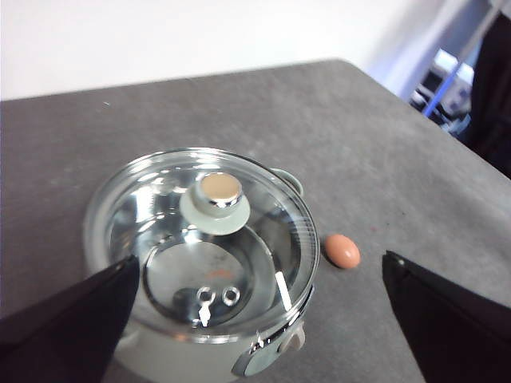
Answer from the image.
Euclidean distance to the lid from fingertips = 21.5cm
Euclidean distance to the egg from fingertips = 43.3cm
